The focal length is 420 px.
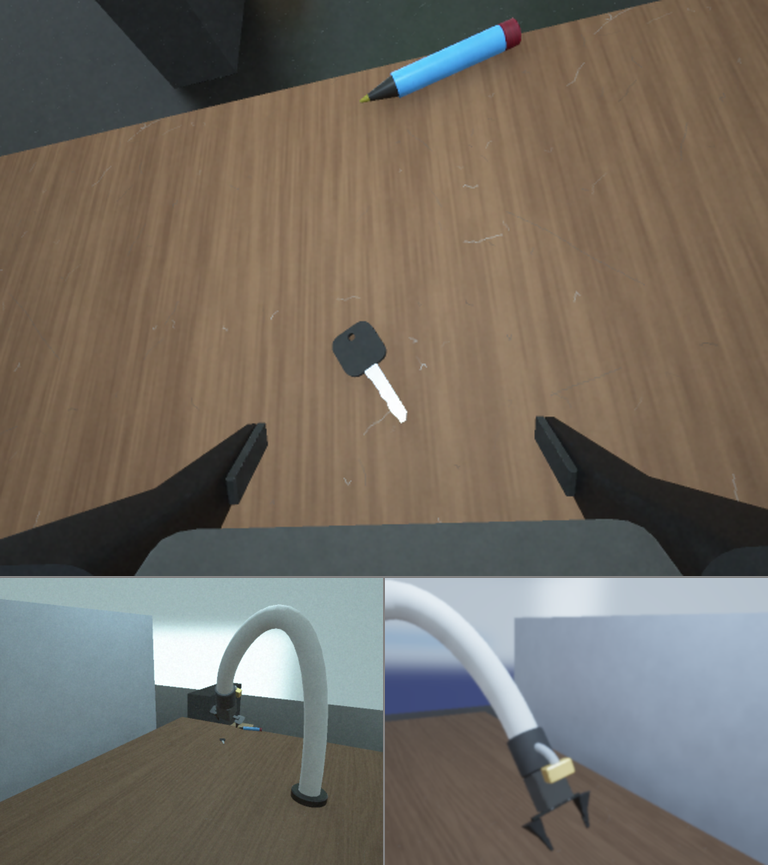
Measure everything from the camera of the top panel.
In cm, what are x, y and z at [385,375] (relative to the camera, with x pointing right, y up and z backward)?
(0.1, -4.4, -21.1)

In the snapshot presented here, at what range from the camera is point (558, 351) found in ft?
0.64

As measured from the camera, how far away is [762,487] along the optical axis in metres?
0.16

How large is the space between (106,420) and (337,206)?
0.587ft

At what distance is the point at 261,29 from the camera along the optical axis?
62.40 inches

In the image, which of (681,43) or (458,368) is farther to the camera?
(681,43)

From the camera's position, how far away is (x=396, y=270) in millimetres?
230

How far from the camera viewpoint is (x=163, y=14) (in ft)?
4.33

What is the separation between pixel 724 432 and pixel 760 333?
4.7cm

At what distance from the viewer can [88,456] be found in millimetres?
237

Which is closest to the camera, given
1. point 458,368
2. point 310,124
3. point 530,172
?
point 458,368

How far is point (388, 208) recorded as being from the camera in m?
0.24

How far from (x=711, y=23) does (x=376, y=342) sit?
0.27 meters

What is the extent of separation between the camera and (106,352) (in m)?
0.26

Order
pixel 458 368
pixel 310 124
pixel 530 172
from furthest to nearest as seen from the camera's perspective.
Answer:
1. pixel 310 124
2. pixel 530 172
3. pixel 458 368

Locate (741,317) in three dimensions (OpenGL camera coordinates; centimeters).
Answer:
(16.0, -1.3, -17.9)

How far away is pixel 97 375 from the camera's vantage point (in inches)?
10.02

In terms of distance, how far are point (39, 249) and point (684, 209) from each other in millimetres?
406

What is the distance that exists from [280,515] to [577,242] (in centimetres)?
19.8

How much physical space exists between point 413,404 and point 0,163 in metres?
0.39

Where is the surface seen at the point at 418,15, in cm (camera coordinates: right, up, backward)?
(12.1, 92.7, -141.1)
